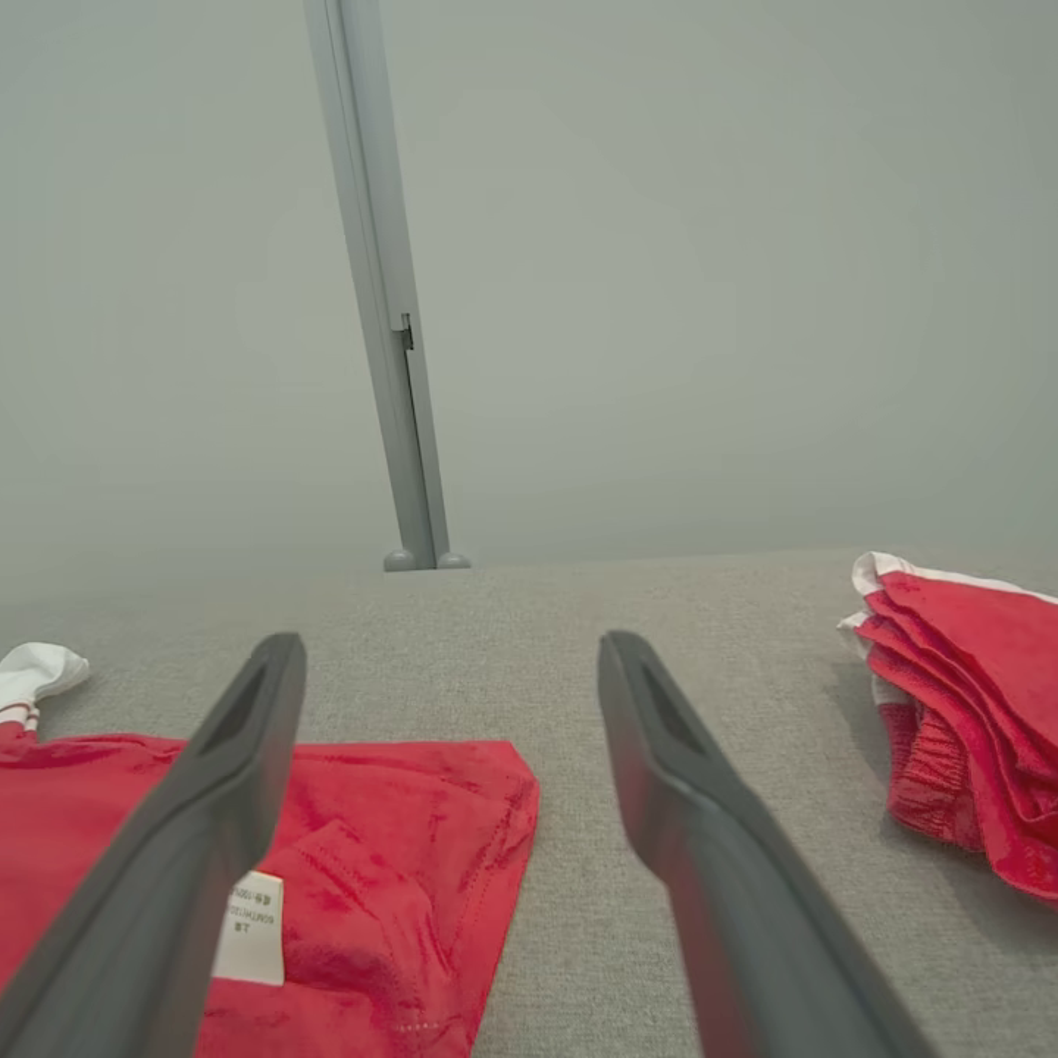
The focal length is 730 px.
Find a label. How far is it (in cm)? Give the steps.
Pixel: (253, 913)
Edges: (247, 980), (264, 874)
Apparent size = √((264 - 247)² + (980 - 874)²) = 107 px
Real size ≈ 3.1 cm
Depth = focal length × real size / apparent size = 730 × 3.1 / 107 = 21.1 cm
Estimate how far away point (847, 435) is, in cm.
68.8
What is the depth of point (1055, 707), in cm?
24.9
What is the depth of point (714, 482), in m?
0.732
